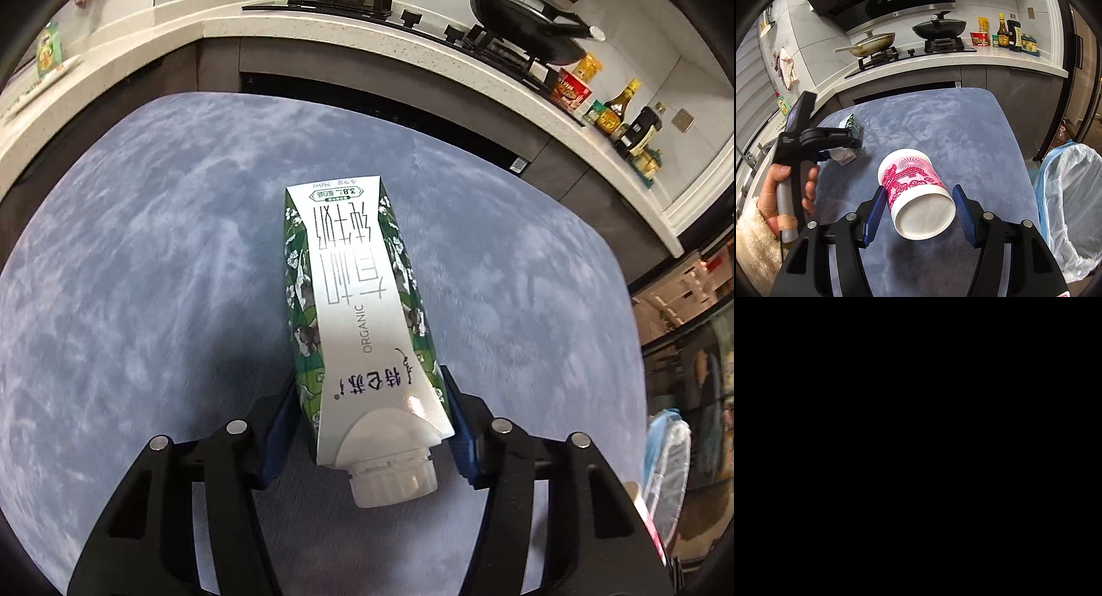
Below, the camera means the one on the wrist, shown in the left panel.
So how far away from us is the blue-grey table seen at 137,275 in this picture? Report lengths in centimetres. 12.8cm.
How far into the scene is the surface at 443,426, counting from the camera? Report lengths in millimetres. 80mm.
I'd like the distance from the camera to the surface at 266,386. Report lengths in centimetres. 12.3cm.
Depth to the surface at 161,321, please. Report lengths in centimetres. 12.2cm.
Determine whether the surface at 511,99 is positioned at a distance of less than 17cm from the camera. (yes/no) No.
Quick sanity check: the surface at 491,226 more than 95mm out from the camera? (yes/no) Yes.
